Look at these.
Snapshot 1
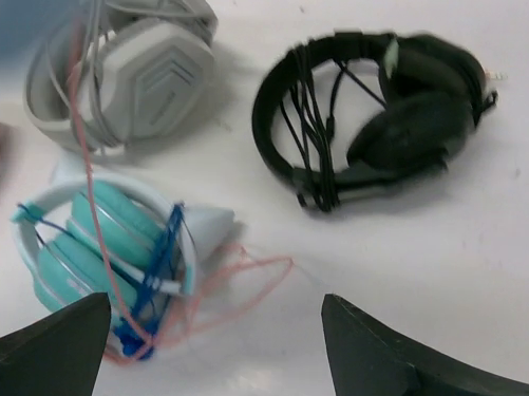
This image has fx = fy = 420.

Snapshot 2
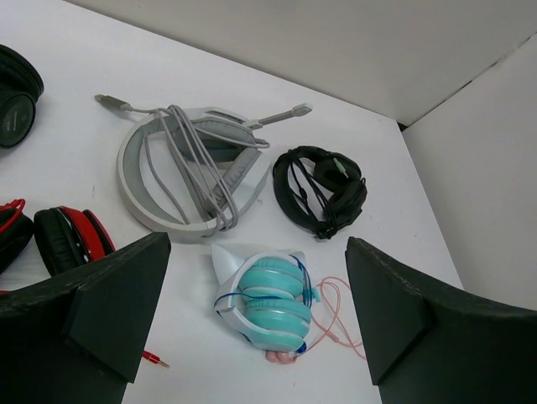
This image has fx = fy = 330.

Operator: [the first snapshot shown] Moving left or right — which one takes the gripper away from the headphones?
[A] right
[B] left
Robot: [B] left
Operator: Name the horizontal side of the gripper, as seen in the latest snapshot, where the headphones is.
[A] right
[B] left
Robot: [B] left
